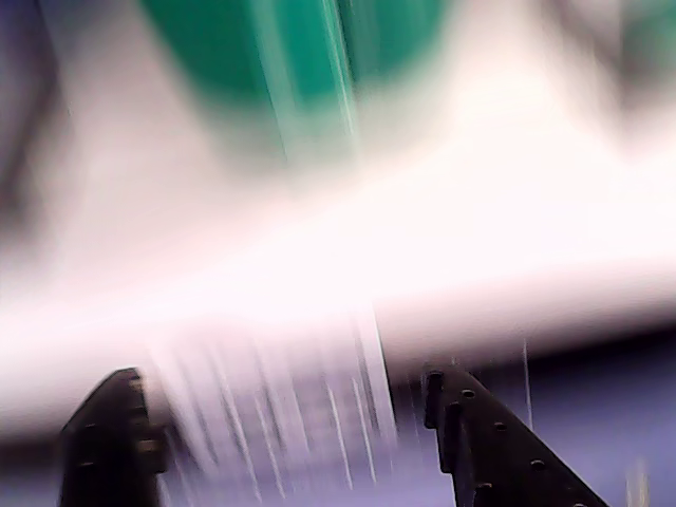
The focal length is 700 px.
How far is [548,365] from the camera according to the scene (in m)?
0.24

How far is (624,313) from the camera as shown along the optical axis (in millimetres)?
241
